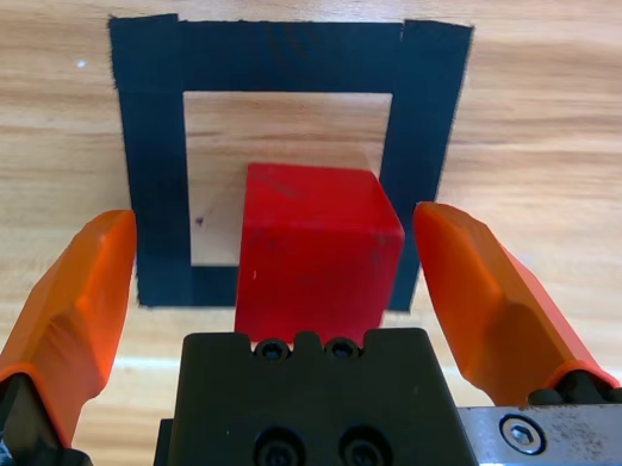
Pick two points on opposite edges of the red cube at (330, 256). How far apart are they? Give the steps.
Real span: about 3.9 cm
Edges: (240, 250), (398, 262)
Span in the image = sqrt((398 - 240)^2 + (262 - 250)^2) = 158 px
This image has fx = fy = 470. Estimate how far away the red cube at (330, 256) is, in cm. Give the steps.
Depth = focal length * real span / span in the image = 470 * 3.9 / 158 = 11.6 cm
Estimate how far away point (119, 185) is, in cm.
15.5
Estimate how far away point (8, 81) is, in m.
0.141
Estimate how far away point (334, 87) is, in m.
0.139
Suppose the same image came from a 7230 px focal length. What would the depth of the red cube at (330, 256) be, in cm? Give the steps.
Depth = focal length * real span / span in the image = 7230 * 3.9 / 158 = 178.5 cm
